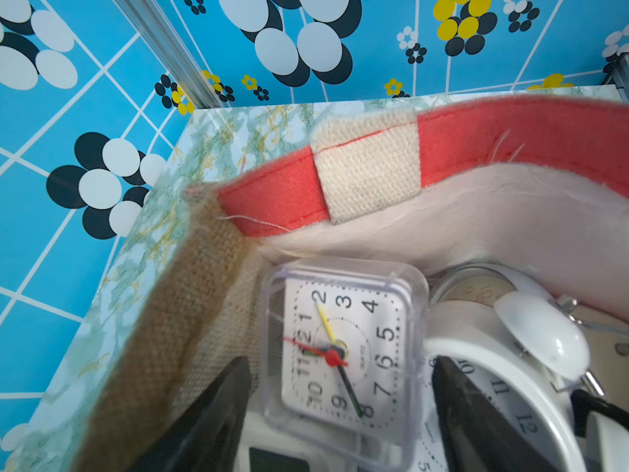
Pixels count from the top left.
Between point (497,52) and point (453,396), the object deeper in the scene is point (497,52).
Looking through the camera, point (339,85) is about 485 millimeters away.
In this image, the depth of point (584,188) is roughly 89 millimeters.
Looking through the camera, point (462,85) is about 427 millimeters away.
